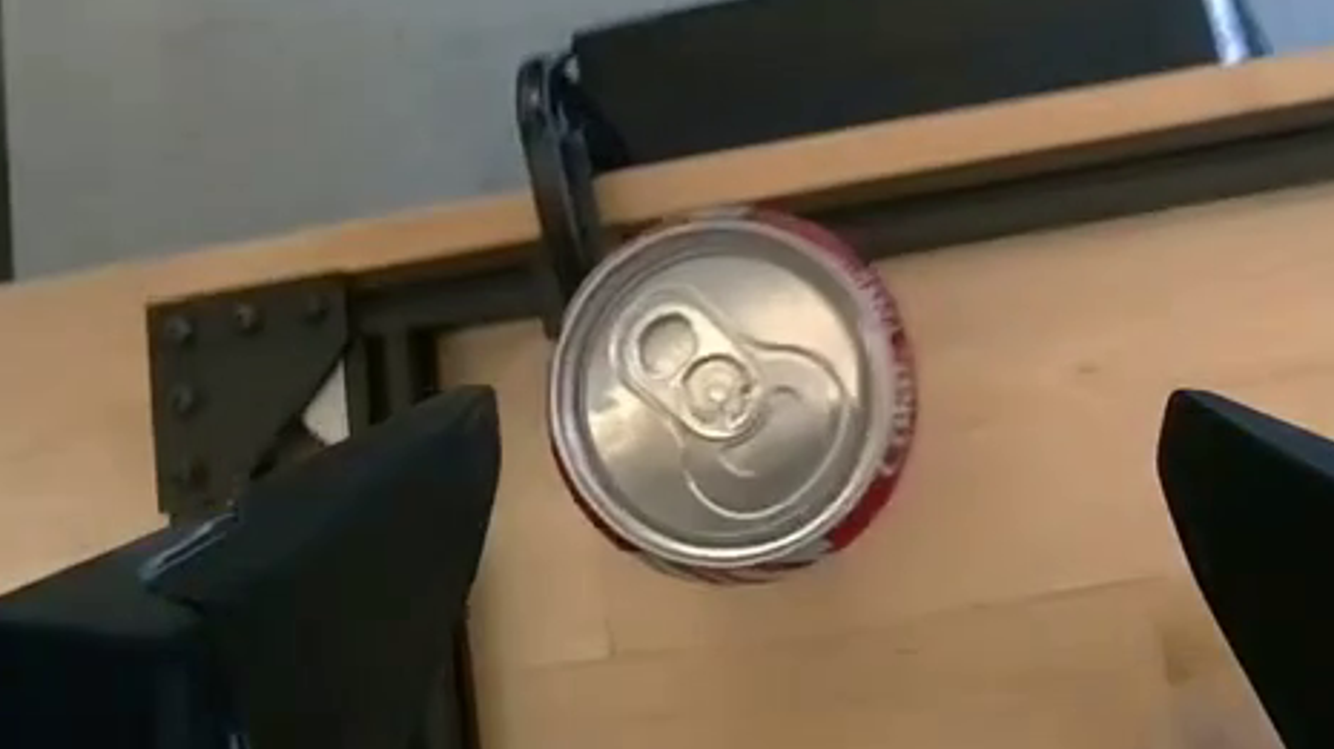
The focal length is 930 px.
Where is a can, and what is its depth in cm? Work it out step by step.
Location: (730, 365)
Edges: (732, 210), (732, 581)
Size in the image = 581 − 210 = 371 px
Actual size ≈ 6.0 cm
Distance from the camera = focal length × actual size ÷ size in the image = 930 × 6.0 ÷ 371 = 15.0 cm
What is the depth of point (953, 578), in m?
0.256
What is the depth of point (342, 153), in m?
1.190
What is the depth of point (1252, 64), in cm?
25.4
